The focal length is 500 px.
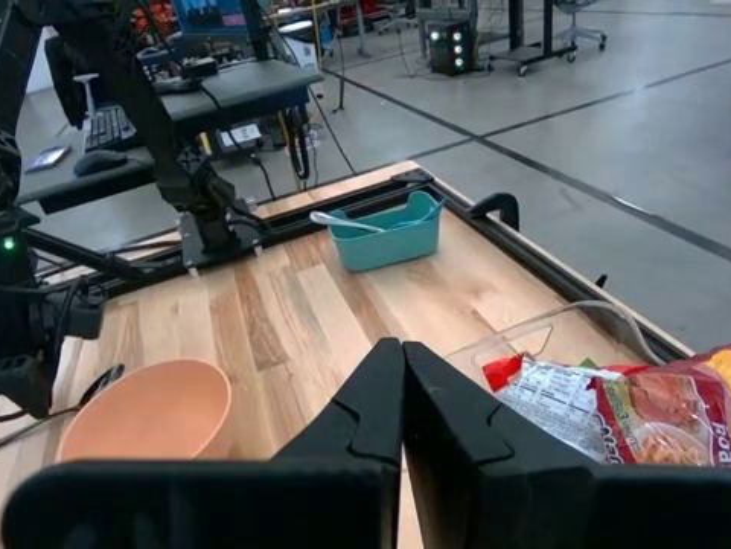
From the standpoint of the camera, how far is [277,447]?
468 millimetres

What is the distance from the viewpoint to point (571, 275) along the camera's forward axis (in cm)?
58.9

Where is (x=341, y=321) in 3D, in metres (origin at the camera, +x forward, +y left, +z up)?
(0.614, 0.030, -0.058)

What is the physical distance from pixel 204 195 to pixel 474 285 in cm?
40.8

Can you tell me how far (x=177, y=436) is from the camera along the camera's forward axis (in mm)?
480

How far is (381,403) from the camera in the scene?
0.07 meters

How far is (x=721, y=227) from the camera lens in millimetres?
2144

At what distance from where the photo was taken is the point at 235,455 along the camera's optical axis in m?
0.47

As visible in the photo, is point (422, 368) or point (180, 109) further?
point (180, 109)

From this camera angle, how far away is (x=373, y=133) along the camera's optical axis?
3.95 m

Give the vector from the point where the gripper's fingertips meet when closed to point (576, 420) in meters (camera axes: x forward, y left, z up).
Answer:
(0.207, -0.126, -0.074)

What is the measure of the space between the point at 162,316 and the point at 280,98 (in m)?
0.74

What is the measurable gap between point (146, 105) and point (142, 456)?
41.4 cm

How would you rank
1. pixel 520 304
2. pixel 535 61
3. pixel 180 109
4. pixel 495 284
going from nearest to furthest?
pixel 520 304
pixel 495 284
pixel 180 109
pixel 535 61

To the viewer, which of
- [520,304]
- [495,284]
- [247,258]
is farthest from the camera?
[247,258]

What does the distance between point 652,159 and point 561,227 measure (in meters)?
0.92

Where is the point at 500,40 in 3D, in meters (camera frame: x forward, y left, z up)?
(5.275, -1.434, 2.490)

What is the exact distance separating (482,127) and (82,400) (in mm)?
3514

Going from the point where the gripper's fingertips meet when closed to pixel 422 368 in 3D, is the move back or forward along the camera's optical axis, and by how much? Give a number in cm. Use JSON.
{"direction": "back", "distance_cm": 2.1}

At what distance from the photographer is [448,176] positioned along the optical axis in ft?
10.04

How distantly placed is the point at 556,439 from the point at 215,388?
439 mm

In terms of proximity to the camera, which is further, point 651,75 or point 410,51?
point 410,51

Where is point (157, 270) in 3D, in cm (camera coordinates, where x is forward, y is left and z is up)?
(76.9, 32.7, 0.6)

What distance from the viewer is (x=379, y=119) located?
4231 millimetres

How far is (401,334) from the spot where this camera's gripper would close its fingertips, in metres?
0.47

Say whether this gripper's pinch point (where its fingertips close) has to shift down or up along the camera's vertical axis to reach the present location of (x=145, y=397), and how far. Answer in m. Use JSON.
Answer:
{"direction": "down", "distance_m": 0.102}
